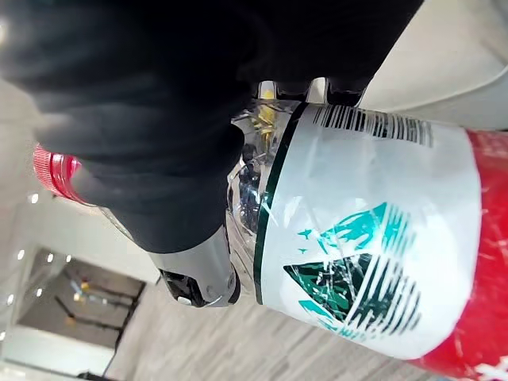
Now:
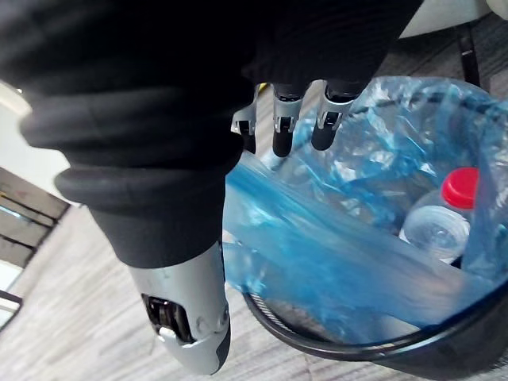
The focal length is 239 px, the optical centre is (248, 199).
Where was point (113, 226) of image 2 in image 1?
on the gripper
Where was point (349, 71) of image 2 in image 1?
on the gripper
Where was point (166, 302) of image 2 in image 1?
on the gripper
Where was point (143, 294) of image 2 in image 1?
on the gripper
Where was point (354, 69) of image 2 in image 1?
on the gripper
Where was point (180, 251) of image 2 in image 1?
on the gripper
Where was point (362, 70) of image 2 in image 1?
on the gripper
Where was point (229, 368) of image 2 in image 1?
out of view
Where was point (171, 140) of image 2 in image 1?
on the gripper
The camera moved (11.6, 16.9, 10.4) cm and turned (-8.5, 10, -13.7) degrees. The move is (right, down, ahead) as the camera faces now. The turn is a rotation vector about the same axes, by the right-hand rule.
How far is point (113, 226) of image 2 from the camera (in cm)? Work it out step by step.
Match in image 1: it moves with the camera, so can't triangulate
Depth ~ 5.8 cm
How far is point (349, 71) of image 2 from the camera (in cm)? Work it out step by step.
Match in image 1: it moves with the camera, so can't triangulate
Depth ~ 7.4 cm
